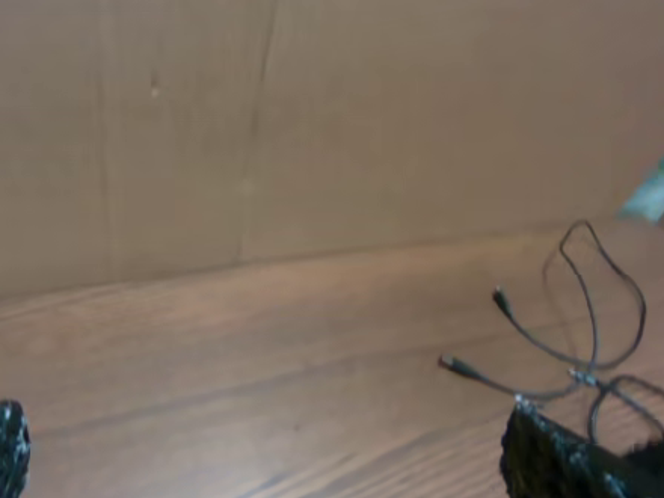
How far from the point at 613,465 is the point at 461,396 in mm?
493

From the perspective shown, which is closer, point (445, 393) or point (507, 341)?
point (445, 393)

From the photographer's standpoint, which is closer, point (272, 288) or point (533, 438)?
point (533, 438)

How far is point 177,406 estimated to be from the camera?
1.470 feet

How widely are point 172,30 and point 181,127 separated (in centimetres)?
8.9

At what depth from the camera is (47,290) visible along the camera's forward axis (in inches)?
19.95

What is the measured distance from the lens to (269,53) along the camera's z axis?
44.3 cm

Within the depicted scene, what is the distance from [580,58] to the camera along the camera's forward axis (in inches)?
23.81

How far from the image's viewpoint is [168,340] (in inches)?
19.65

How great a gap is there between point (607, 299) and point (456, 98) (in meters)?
0.373

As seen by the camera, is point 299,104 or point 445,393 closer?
point 299,104

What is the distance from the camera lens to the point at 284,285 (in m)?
0.597

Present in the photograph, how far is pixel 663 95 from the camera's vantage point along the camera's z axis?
0.720 m

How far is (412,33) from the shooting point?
0.491m

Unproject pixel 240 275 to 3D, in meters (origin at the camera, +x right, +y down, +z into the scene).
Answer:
(-0.113, 0.032, 0.592)

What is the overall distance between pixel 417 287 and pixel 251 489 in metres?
0.337

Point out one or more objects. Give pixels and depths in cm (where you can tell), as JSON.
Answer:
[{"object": "cables", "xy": [584, 381]}, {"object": "plain brown panel", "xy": [168, 122], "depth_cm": 44.5}]

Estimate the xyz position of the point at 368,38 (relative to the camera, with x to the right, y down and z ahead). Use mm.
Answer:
(33, -199, 474)
